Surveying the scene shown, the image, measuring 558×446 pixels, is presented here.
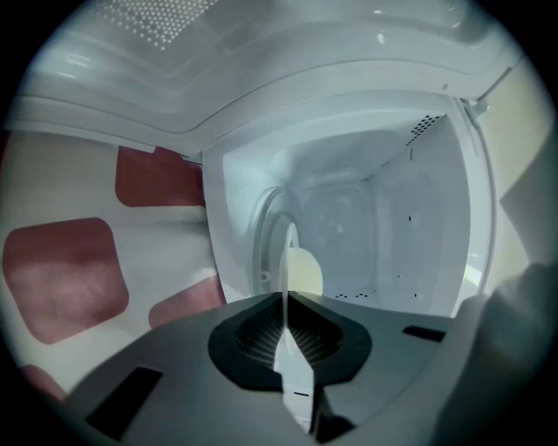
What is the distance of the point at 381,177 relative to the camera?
0.226 m

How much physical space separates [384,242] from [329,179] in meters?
0.186

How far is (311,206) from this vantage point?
0.329 metres

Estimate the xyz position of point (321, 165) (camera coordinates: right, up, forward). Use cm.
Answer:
(7.3, 10.9, 21.8)

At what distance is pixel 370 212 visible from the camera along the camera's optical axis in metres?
0.281

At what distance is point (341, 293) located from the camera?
30.3cm

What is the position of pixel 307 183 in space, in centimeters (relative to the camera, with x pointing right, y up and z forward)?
(5.9, 9.6, 27.8)

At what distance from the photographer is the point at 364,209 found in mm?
286

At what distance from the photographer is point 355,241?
302mm

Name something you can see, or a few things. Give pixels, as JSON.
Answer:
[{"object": "white plate", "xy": [285, 253]}]

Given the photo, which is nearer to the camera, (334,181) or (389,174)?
(389,174)

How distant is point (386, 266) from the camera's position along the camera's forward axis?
23.8cm

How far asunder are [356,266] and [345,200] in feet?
0.553

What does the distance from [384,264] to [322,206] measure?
7.90 inches

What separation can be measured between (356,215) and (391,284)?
6.94 inches

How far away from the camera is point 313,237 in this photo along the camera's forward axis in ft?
1.113

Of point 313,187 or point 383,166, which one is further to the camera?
point 313,187
